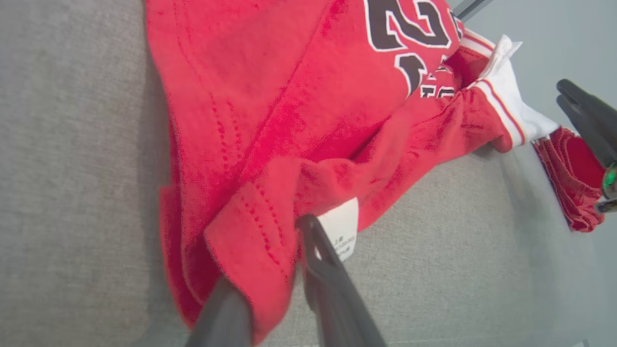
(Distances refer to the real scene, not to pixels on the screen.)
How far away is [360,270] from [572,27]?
39.58 inches

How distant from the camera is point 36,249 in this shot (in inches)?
3.12

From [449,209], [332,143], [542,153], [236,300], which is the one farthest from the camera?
[542,153]

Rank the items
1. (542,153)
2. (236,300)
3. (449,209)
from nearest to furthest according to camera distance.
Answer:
(236,300) < (449,209) < (542,153)

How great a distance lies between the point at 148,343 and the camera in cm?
9.2

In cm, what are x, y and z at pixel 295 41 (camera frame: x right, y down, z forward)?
(-0.6, -6.0, 14.0)

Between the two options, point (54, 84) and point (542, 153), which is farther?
point (542, 153)

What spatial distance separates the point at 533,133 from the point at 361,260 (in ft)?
0.677

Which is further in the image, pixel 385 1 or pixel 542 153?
pixel 542 153

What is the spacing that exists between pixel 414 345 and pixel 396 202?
82 millimetres

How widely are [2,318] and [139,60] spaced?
94 mm

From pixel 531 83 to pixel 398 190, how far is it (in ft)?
3.388

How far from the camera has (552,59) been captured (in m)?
0.877

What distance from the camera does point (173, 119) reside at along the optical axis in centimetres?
10.7

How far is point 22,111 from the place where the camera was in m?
0.085

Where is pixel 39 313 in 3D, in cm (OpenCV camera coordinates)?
(-7.6, 3.9, 7.6)

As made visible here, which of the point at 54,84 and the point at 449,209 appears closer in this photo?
the point at 54,84

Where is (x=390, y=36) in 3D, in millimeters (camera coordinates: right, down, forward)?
(47, -80, 182)

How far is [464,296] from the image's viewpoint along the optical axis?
21.1cm

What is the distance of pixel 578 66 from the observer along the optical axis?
0.888 metres

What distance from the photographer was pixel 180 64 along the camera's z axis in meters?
0.117

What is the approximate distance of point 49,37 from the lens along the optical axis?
0.096 metres
